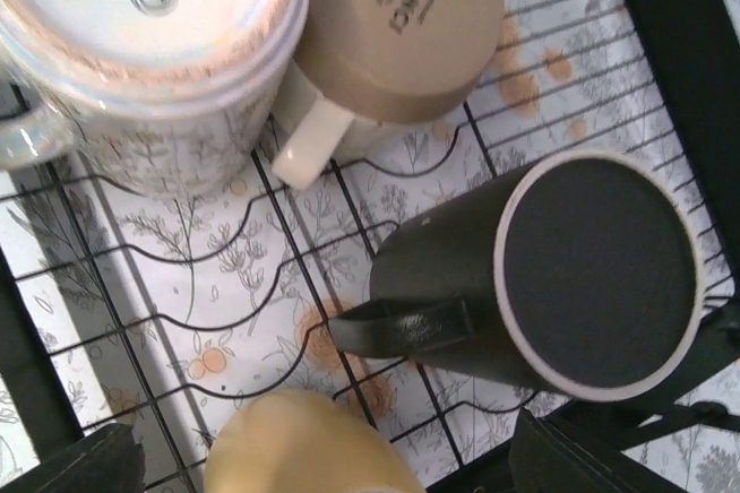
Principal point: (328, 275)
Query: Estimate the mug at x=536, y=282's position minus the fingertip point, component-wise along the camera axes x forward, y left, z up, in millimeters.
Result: 55, -63, 32
